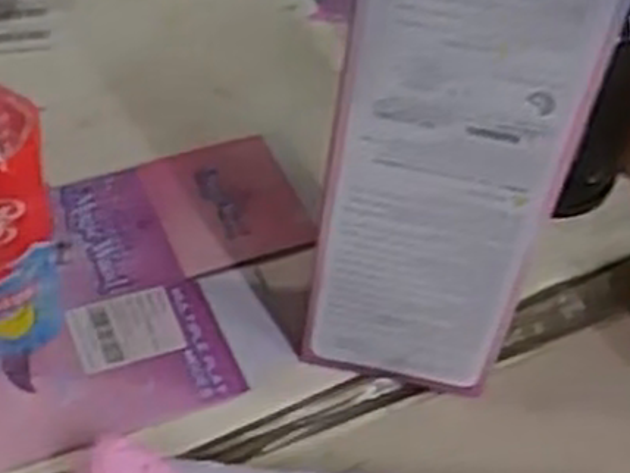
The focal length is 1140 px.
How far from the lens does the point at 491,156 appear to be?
1.822ft

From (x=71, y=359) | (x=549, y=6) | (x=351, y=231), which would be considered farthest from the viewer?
(x=71, y=359)

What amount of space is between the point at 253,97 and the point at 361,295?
0.925 ft

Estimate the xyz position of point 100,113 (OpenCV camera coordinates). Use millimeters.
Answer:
(-158, -91, 830)

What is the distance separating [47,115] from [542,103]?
0.418 m

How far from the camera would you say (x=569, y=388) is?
0.722 m

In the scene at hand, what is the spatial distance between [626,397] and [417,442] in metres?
0.132

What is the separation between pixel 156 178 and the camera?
0.790 meters

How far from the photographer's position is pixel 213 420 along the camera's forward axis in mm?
669

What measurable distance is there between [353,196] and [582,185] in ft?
0.829

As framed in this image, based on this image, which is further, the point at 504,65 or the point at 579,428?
the point at 579,428

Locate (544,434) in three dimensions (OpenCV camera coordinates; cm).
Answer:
(13.4, 11.7, 69.6)

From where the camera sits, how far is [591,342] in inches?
29.50

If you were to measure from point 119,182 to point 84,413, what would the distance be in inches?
7.31

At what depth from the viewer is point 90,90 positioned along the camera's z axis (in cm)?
84.7

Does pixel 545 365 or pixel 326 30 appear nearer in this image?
pixel 545 365

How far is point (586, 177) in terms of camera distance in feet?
2.566

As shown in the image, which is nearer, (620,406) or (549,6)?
(549,6)

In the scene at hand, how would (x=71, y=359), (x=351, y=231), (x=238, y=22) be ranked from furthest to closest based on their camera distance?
(x=238, y=22), (x=71, y=359), (x=351, y=231)

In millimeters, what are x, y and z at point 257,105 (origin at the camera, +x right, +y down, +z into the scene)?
(-44, -101, 879)

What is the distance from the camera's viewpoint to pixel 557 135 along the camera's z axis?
0.542 metres

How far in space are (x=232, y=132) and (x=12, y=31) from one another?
21.4cm

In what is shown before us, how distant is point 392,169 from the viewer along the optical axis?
572 millimetres
